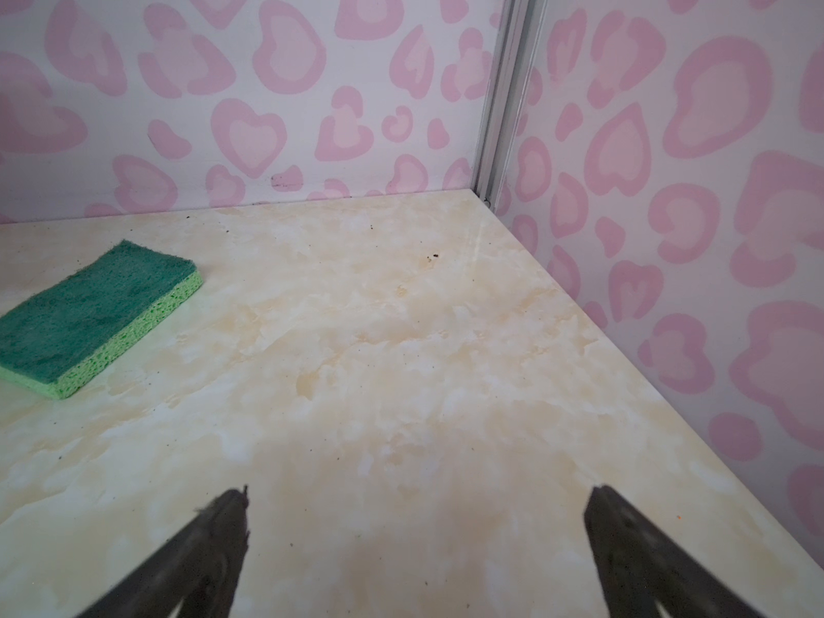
[request] Figure out whether the green sponge at column 80, row 315 lies left or right of the hand.
[reply] left
[request] Along the approach vector, what's the offset from the TCP to the green sponge at column 80, row 315?
[reply] 13.9 cm
